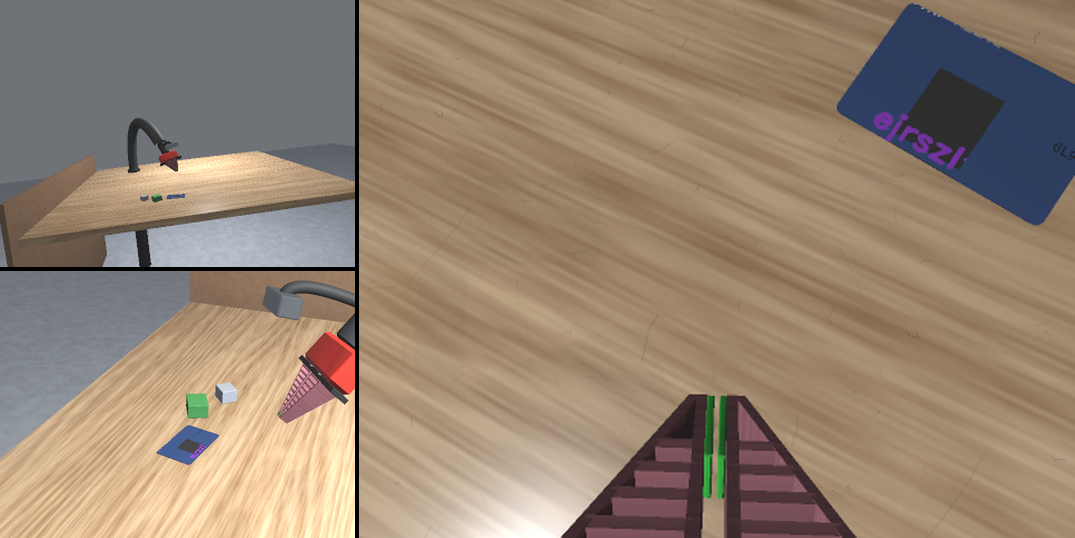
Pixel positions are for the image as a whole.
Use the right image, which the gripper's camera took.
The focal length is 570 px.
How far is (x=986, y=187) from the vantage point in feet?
0.674

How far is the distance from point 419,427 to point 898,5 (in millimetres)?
253

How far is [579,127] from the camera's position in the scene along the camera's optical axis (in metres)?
0.237

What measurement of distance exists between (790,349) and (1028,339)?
0.082 metres

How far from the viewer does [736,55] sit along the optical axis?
23.0cm

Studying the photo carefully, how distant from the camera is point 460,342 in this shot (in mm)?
229

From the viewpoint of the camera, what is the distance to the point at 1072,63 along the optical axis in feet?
0.684

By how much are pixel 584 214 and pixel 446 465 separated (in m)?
0.110

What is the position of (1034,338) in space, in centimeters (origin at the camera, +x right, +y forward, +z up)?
(10.9, 19.6, -2.4)

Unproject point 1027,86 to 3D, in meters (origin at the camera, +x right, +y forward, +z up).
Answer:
(0.115, 0.209, 0.068)

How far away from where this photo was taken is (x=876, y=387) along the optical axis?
201 mm

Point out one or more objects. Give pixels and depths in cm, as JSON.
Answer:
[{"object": "card", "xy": [976, 112], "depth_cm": 21.0}]

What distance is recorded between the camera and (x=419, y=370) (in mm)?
230

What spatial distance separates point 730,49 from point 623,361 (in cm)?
13.3

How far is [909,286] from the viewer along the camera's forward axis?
0.673ft
